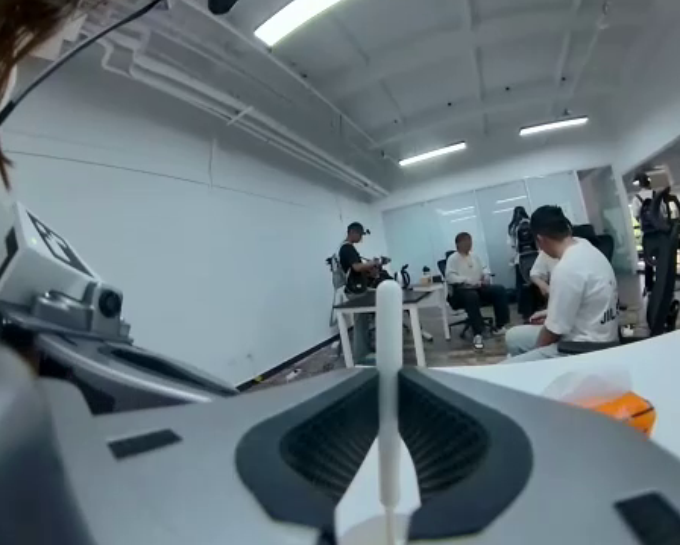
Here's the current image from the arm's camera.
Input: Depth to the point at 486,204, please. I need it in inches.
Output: 152.1 inches
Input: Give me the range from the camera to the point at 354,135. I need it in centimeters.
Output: 380.1 centimeters
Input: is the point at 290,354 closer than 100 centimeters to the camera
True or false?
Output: false
